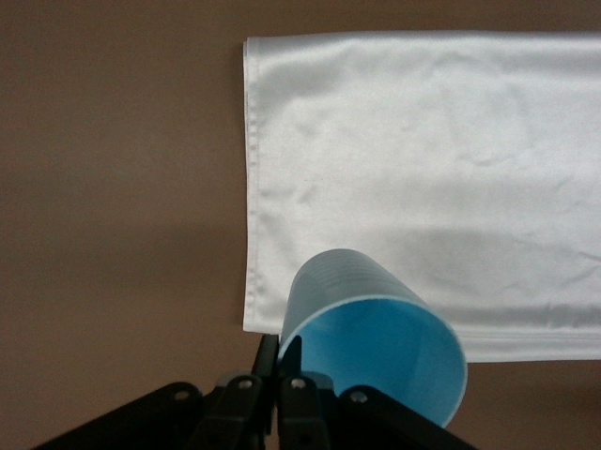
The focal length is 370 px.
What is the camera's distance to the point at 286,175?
0.391 metres

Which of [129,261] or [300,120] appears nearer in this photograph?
[300,120]

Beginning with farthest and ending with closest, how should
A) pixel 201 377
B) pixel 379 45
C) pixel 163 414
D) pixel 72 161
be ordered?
pixel 201 377, pixel 72 161, pixel 379 45, pixel 163 414

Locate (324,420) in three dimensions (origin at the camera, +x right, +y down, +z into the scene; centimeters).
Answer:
(0.6, 5.0, 9.5)

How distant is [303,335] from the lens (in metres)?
0.213

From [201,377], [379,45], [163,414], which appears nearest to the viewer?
[163,414]

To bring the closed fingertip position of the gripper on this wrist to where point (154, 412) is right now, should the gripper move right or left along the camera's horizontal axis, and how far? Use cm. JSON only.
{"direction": "left", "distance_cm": 3.1}

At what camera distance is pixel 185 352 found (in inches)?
16.50

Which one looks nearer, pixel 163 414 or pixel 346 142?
pixel 163 414

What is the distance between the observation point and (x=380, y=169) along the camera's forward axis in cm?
39.1

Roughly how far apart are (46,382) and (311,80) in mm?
455

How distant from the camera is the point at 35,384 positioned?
0.421 meters

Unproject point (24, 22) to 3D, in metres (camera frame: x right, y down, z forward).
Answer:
(-0.284, -0.211, 0.370)

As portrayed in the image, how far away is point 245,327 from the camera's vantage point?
0.400 meters

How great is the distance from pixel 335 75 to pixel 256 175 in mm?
131

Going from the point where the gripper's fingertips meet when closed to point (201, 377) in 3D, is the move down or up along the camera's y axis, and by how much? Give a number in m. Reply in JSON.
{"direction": "down", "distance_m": 0.111}

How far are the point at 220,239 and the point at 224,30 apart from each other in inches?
8.63

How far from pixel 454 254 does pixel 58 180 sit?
0.441m

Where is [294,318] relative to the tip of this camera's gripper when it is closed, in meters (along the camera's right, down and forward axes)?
(0.007, -0.027, -0.019)

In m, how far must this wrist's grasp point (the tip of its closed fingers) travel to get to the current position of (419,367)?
0.064

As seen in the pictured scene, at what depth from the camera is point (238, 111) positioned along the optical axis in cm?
38.5

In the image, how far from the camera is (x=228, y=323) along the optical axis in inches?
16.35

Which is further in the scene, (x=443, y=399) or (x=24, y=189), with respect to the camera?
(x=24, y=189)

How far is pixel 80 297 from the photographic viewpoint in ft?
1.341

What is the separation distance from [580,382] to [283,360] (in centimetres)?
46.5

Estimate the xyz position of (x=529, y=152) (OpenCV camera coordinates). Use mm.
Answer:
(244, -83, 390)

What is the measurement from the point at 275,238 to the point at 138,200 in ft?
0.510
